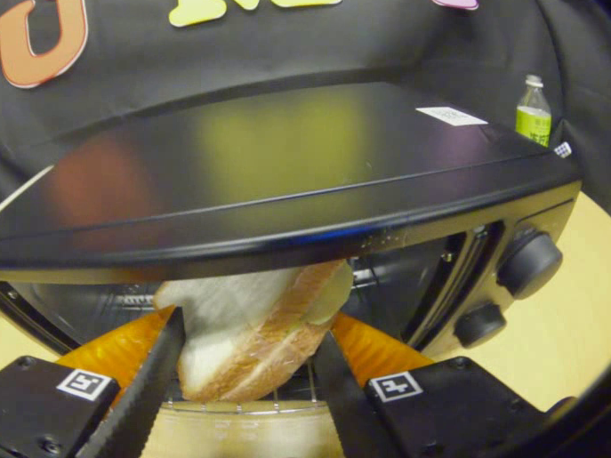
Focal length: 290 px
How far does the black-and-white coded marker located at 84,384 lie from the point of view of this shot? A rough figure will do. Looks like 6 cm.
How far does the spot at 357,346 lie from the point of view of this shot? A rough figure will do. Looks like 11 cm.
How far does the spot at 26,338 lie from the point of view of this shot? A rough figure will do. Looks like 21 cm.
